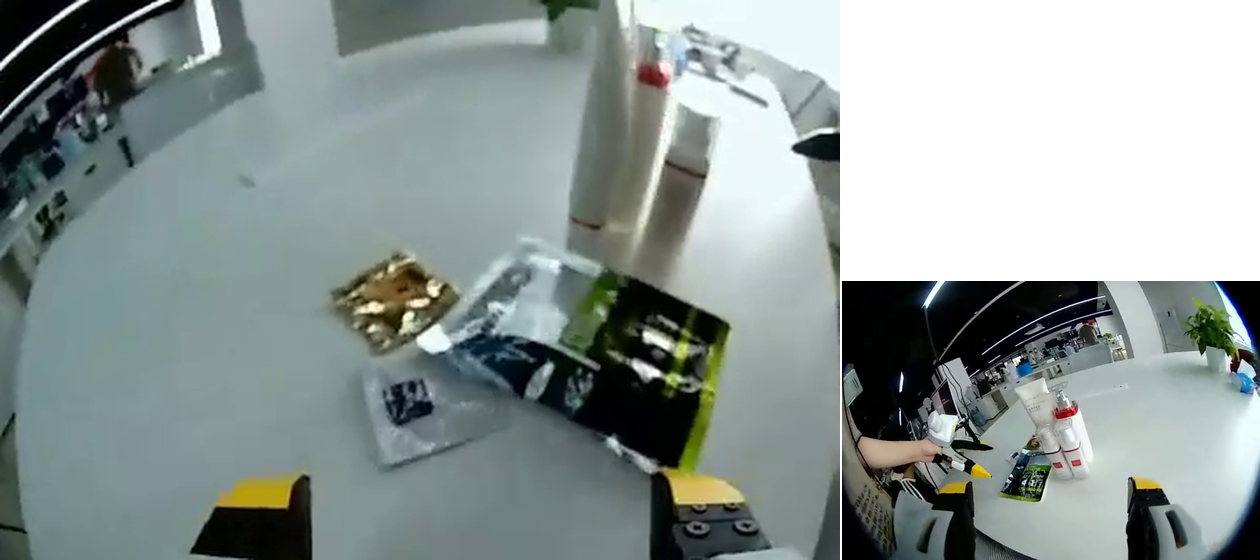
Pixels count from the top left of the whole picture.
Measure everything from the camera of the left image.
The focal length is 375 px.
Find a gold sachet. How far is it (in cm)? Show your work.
Pixel: (390, 298)
Edge pixels: (353, 331), (431, 270)
Apparent size = √((431 − 353)² + (331 − 270)²) = 99 px
Physical size ≈ 6.2 cm
Distance = focal length × physical size ÷ apparent size = 375 × 6.2 ÷ 99 = 23.5 cm
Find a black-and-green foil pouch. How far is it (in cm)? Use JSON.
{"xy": [616, 358], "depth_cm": 18.8}
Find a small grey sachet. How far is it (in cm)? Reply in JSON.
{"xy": [423, 408], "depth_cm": 18.1}
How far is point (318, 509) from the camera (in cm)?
15.0
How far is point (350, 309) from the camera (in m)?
0.227
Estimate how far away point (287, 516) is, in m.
0.078
